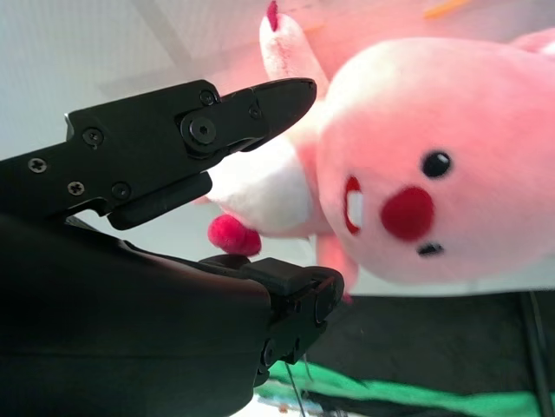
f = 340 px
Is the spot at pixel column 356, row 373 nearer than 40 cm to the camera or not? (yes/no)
no
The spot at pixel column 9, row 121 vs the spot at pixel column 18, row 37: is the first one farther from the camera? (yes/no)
yes
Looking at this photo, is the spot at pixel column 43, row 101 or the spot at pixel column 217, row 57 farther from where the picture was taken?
the spot at pixel column 43, row 101
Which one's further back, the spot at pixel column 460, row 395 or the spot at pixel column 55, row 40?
the spot at pixel column 460, row 395
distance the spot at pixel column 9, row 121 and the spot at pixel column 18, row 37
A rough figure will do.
9 cm
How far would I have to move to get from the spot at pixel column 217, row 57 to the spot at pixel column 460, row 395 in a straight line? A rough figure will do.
81 cm
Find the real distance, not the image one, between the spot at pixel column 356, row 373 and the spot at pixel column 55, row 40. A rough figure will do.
91 cm
